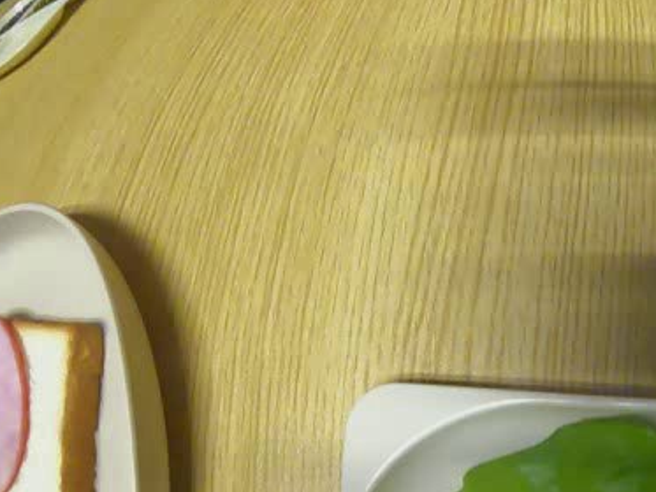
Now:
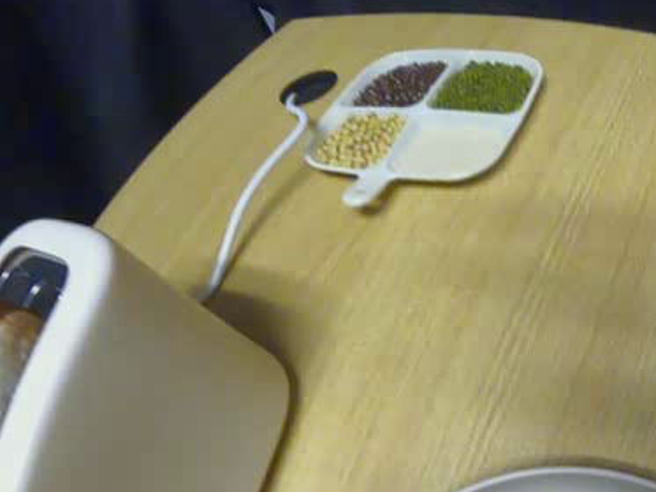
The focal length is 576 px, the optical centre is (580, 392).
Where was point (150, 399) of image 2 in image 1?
out of view
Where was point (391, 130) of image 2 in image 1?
out of view
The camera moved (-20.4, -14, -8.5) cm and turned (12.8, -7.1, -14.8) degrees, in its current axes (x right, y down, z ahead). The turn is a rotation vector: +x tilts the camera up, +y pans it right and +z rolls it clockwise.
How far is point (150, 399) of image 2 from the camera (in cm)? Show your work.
In image 1: out of view, so can't triangulate
Depth: about 18.1 cm
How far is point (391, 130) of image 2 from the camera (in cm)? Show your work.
In image 1: out of view, so can't triangulate
Depth: about 36.4 cm
